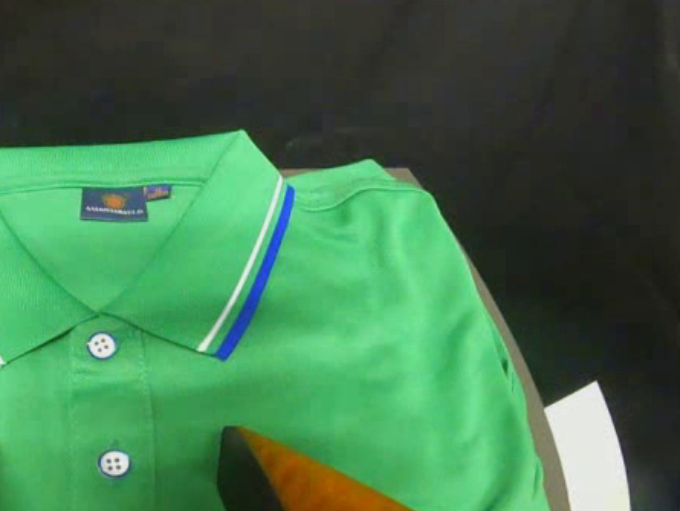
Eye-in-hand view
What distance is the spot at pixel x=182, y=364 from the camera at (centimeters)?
I'd estimate 15.1 cm.
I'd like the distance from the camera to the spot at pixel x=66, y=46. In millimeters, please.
About 418 mm from the camera.
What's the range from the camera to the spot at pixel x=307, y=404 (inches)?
The camera is 6.2 in from the spot at pixel x=307, y=404.
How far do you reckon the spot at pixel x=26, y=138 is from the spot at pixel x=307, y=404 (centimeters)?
Approximately 52.5 cm.
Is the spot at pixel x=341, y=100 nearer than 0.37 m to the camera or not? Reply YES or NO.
NO.
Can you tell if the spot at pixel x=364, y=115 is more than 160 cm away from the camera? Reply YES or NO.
NO.
